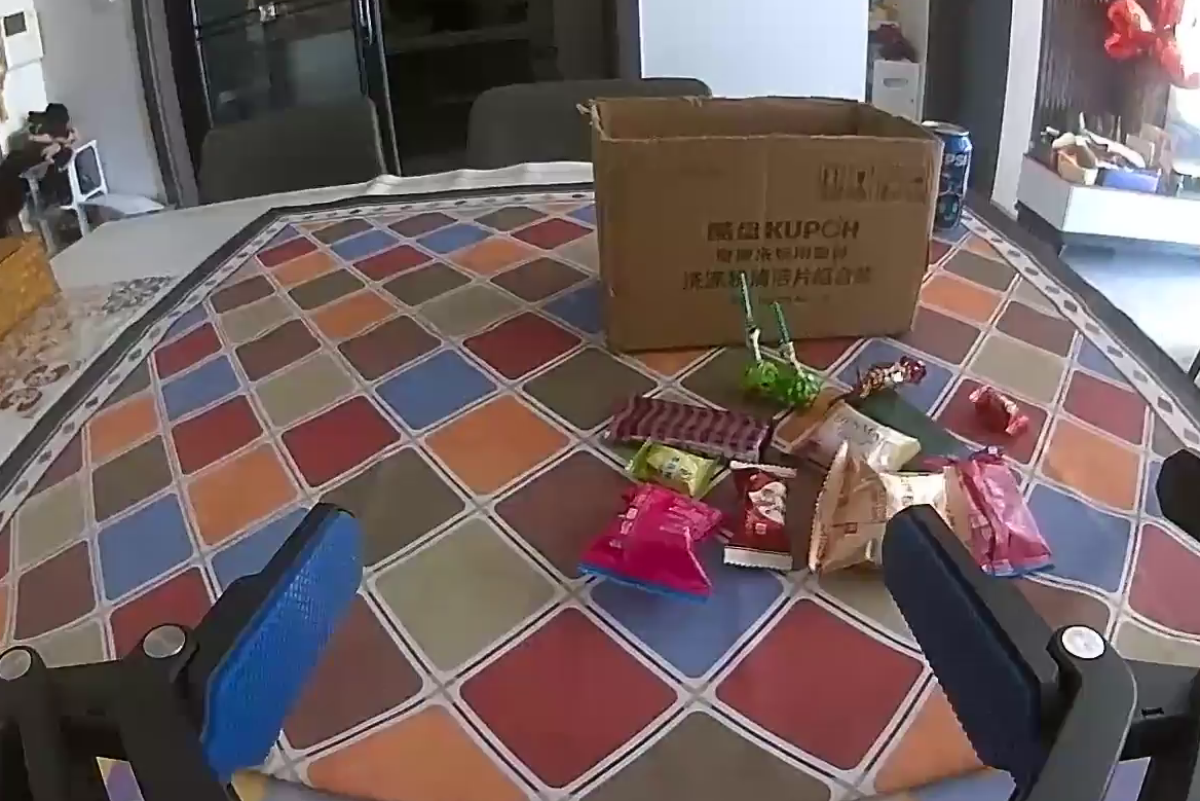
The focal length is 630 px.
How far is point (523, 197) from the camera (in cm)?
74.6
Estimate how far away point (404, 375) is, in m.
0.425
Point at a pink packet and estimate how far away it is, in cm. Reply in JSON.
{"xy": [649, 551], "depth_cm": 25.4}
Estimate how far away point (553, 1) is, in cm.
160.9
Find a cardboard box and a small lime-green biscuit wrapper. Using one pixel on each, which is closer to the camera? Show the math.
Cardboard box: at (810, 197), depth ≈ 38.0 cm
Small lime-green biscuit wrapper: at (672, 467), depth ≈ 32.0 cm
Compare the depths: 32.0 < 38.0
Answer: small lime-green biscuit wrapper
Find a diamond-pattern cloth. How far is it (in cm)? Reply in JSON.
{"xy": [410, 365], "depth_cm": 43.6}
